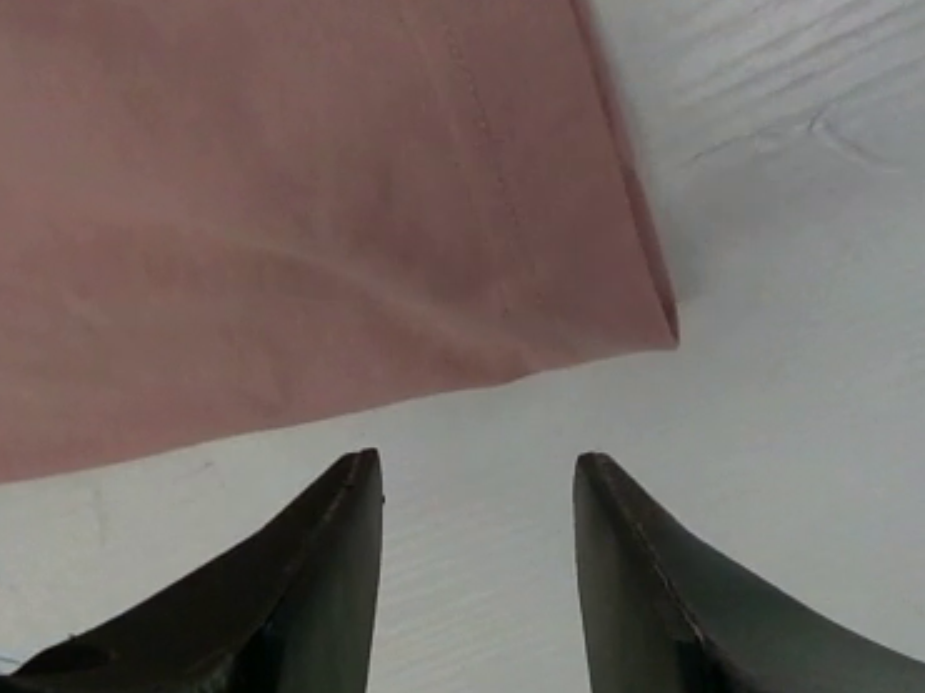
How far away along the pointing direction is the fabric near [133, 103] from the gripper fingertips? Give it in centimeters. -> 5.9 cm
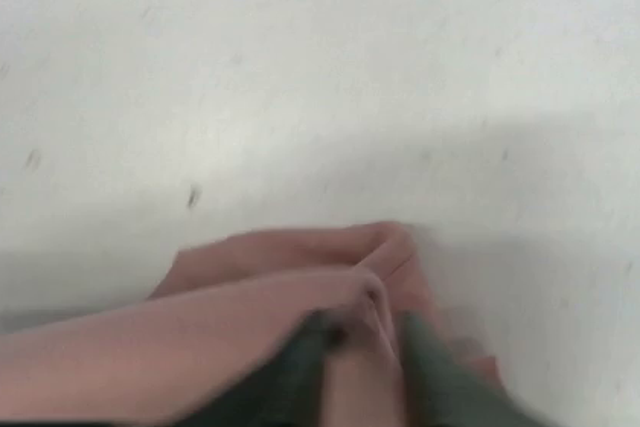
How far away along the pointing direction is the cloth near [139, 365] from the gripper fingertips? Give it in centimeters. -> 1.7 cm
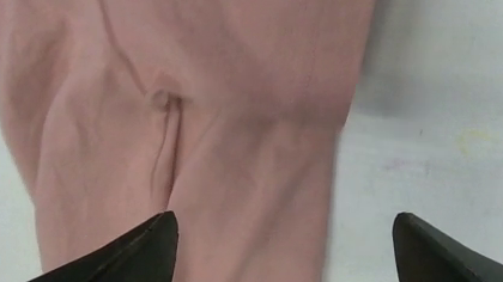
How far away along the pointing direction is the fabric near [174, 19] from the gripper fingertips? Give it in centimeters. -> 11.3 cm
